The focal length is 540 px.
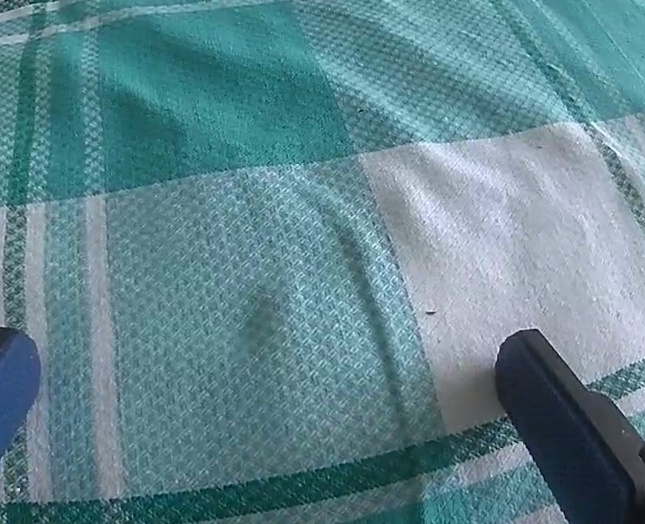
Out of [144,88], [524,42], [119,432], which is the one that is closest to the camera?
[119,432]

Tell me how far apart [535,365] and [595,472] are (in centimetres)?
2.8

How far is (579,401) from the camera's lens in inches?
3.36

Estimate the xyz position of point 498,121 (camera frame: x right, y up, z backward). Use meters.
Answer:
(0.054, 0.041, -0.153)

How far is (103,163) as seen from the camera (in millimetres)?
134

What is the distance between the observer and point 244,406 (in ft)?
0.357

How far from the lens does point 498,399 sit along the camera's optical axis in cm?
11.4

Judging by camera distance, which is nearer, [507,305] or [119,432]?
[119,432]

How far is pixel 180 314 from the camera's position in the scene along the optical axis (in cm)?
11.8

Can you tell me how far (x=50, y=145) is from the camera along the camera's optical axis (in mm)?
135

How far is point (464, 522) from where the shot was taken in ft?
0.331

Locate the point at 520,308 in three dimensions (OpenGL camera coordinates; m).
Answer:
(0.048, -0.012, -0.125)

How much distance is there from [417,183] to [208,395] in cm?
7.4

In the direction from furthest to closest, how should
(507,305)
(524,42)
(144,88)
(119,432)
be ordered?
(524,42)
(144,88)
(507,305)
(119,432)

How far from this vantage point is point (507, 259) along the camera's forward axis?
0.430 feet

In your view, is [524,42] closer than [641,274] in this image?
No

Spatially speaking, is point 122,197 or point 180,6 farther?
point 180,6

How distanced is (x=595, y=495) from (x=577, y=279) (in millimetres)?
68

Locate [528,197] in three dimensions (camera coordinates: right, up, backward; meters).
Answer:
(0.057, 0.016, -0.141)

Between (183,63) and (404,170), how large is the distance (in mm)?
75

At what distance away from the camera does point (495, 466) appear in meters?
0.107

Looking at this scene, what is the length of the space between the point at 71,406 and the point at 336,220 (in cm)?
7.6

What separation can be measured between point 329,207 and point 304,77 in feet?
0.148
